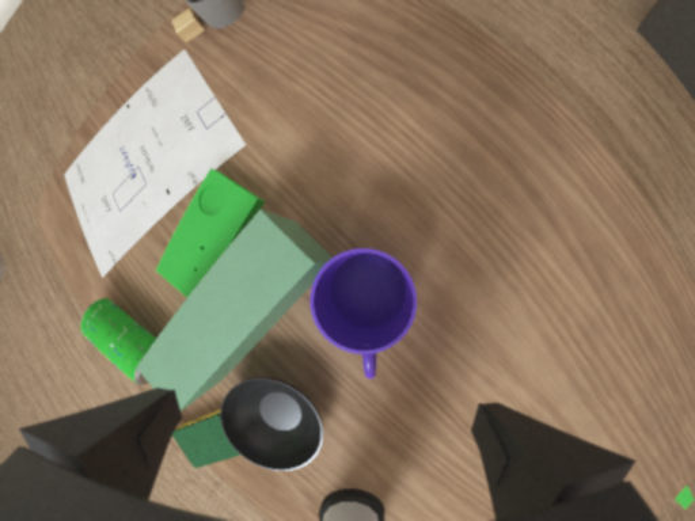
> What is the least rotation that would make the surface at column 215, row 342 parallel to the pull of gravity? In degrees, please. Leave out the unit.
90
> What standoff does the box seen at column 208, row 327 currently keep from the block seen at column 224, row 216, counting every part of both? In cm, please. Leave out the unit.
1.7
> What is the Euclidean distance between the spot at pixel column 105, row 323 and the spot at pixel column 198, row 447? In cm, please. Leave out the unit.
20.4
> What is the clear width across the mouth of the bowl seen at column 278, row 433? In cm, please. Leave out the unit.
12.0
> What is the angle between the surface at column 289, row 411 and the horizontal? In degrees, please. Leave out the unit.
0
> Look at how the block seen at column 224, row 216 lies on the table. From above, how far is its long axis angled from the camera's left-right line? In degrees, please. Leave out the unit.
57
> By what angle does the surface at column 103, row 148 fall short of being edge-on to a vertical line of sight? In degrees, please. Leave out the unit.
90
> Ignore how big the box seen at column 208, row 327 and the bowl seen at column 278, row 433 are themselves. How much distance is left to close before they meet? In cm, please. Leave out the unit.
1.8
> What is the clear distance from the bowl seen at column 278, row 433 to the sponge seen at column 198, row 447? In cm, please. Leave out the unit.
1.2
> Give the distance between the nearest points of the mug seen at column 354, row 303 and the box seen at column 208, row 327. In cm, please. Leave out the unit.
0.5
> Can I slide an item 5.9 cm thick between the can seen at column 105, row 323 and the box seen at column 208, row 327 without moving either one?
Nope
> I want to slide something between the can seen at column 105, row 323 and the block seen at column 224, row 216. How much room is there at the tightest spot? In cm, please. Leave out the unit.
7.7
